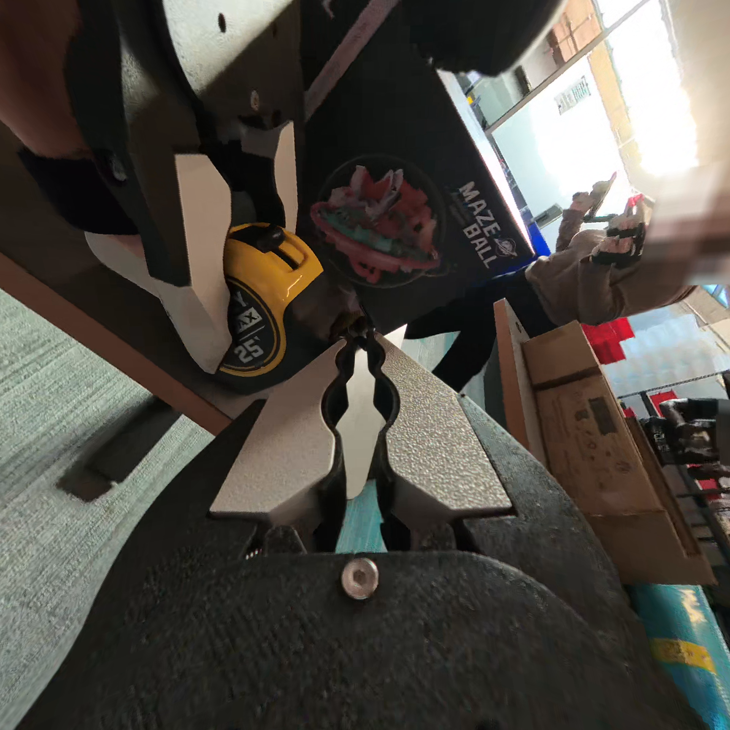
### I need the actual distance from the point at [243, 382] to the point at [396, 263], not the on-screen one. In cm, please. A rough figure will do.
approx 15 cm

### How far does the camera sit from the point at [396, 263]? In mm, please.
246 mm or so.

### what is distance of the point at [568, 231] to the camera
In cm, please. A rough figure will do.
100 cm from the camera.

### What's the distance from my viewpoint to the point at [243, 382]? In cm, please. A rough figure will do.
I'd estimate 17 cm.

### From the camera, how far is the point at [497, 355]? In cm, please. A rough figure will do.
Around 73 cm.

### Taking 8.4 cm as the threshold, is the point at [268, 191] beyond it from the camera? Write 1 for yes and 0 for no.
1

